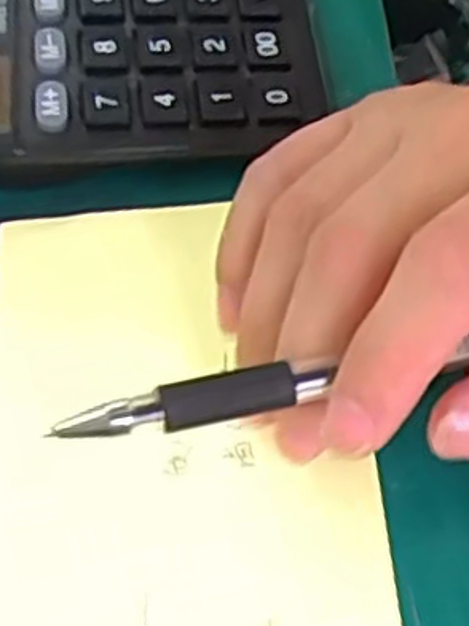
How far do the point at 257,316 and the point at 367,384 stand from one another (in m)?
0.043

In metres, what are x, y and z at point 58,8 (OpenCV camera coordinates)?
(-0.055, -0.095, 0.300)

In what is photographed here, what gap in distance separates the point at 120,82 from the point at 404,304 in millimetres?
131

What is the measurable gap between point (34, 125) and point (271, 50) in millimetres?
79

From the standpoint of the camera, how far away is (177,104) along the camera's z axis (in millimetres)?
290

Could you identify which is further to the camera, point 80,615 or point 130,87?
point 130,87

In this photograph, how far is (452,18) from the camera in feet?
3.217

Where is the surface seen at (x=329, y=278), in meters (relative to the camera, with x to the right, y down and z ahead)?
(0.021, -0.008, 0.218)

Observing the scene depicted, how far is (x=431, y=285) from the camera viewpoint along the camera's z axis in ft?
0.652

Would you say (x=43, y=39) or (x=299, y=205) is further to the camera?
(x=43, y=39)

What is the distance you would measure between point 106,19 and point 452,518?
0.180m

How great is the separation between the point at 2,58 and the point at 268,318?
12.6 centimetres

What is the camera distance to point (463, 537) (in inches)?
9.44

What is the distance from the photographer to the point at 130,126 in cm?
28.5

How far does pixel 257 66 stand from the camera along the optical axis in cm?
30.0

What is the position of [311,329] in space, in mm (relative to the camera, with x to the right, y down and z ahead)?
(17, 3, 221)

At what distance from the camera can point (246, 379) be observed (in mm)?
215

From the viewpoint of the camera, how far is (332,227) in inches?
8.70

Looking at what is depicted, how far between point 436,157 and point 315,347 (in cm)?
5.1

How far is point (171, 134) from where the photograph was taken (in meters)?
0.286
